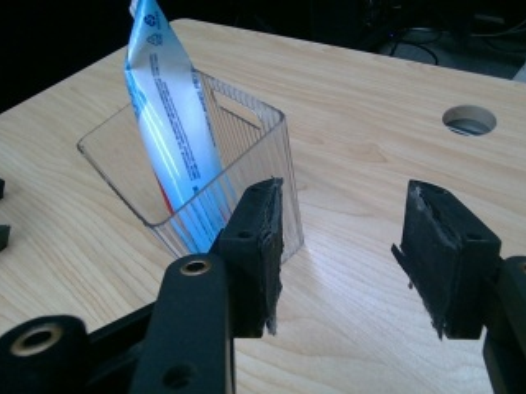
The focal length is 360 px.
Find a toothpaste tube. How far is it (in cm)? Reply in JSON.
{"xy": [163, 86], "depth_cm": 22.4}
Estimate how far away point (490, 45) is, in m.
1.666
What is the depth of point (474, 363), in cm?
20.5
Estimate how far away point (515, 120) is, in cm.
34.0
